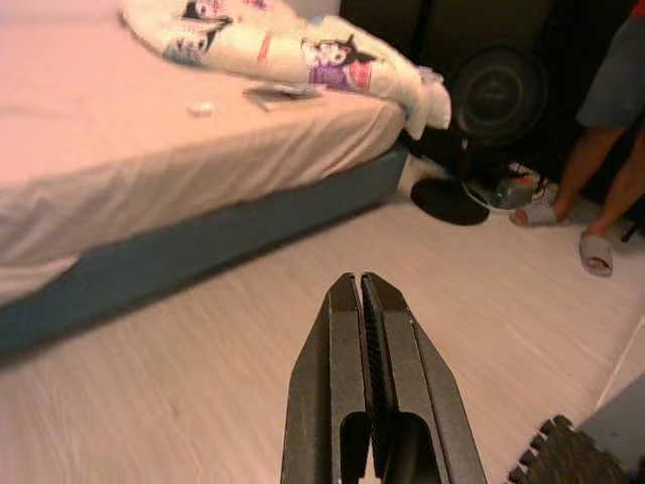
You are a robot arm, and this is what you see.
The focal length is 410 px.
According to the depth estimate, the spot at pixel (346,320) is 0.086 m from the camera.
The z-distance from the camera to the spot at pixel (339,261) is 1.282 m.
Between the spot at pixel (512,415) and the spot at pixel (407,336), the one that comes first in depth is the spot at pixel (407,336).
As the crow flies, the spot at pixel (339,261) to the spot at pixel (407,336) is 1.202 m.
